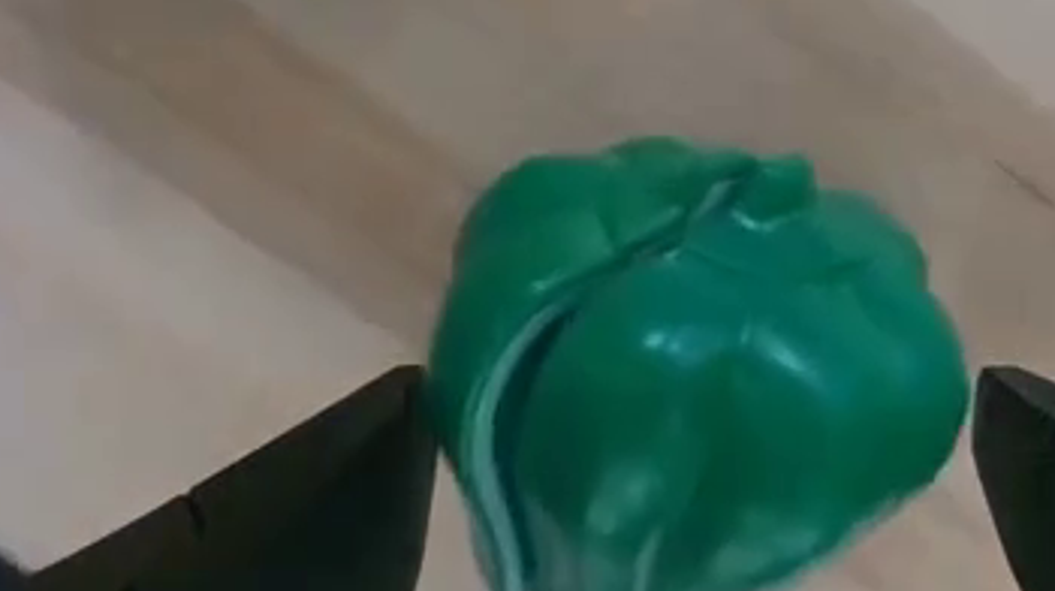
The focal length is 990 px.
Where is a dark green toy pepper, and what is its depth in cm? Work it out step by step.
Position in the image: (694, 405)
Edge pixels: (450, 458), (926, 292)
Span in the image = sqrt((926 - 450)**2 + (458 - 292)**2) = 504 px
Real span ~ 4.8 cm
Depth = focal length * real span / span in the image = 990 * 4.8 / 504 = 9.4 cm
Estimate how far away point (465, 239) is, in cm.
10.3
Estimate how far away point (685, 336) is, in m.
0.086
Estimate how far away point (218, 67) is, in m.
0.117
